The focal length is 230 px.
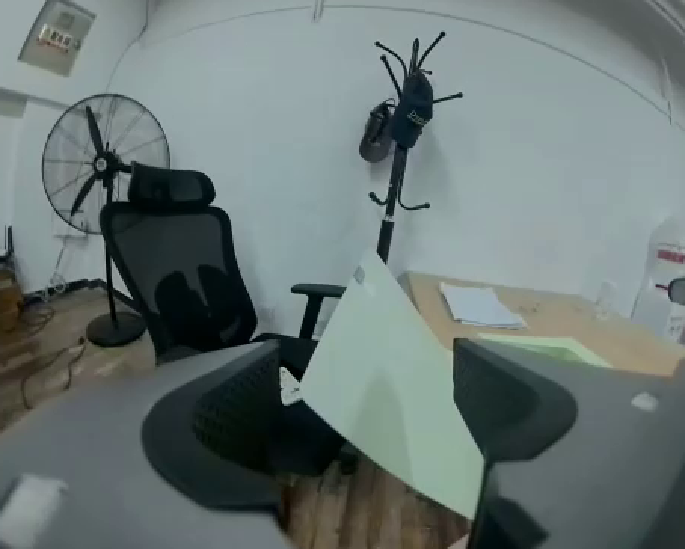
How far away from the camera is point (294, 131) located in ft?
3.095

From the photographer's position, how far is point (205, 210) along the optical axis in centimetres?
83.1

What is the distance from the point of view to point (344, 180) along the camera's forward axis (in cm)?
96.3

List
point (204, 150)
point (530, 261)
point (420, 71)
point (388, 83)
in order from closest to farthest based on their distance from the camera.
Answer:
1. point (420, 71)
2. point (388, 83)
3. point (530, 261)
4. point (204, 150)

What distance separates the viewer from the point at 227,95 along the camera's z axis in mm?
949

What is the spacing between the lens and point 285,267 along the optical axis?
112.5cm

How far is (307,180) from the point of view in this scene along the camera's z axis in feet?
3.261

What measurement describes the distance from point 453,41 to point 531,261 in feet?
3.862

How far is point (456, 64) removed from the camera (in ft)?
2.325

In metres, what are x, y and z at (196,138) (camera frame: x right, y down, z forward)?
(-0.848, -0.732, 1.041)

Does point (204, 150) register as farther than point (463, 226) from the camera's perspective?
Yes

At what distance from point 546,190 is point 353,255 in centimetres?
100.1

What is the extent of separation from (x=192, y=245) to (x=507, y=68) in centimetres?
161.1

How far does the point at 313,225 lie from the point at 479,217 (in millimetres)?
770

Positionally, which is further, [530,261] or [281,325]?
[281,325]

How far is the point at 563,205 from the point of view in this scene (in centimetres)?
78.9

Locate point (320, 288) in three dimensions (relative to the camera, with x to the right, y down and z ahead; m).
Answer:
(-0.084, 0.056, 0.881)

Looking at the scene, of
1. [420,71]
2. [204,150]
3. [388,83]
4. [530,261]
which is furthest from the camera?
[204,150]

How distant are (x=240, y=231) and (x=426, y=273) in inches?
37.07

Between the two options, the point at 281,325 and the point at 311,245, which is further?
the point at 281,325

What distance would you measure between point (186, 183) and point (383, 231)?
766 millimetres

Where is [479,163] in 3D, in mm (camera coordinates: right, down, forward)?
(610, -484, 830)

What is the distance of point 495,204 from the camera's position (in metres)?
0.865
